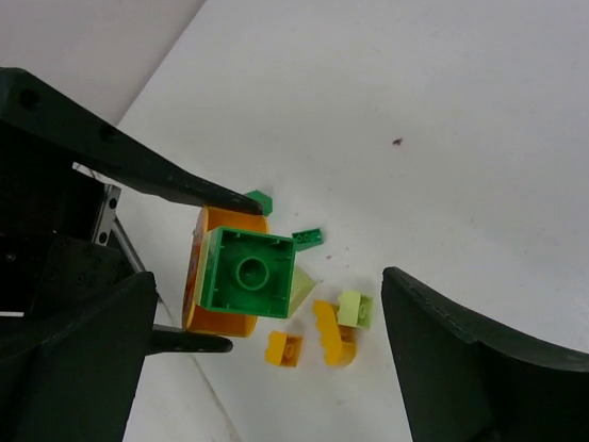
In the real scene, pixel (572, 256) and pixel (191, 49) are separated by 64 cm, point to point.
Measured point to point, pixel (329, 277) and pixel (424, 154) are 16 cm apart.
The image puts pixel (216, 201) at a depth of 20 cm.
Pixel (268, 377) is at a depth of 45 cm.
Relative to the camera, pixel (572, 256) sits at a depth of 33 cm.
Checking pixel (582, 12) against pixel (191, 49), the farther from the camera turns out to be pixel (191, 49).
